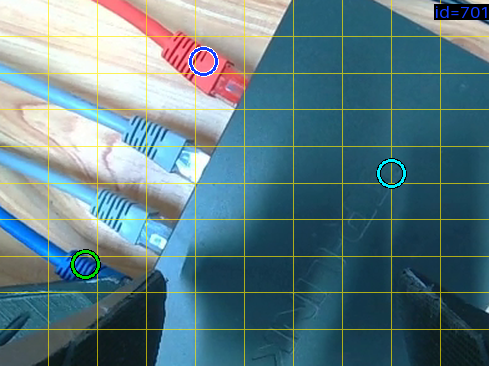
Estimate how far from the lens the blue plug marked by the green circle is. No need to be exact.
~18 cm
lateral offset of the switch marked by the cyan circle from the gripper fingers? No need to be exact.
right: 3 cm
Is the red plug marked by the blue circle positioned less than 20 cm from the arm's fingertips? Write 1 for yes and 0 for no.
1
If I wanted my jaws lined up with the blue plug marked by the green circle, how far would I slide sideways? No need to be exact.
left: 7 cm
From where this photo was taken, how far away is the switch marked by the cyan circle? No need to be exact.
~15 cm
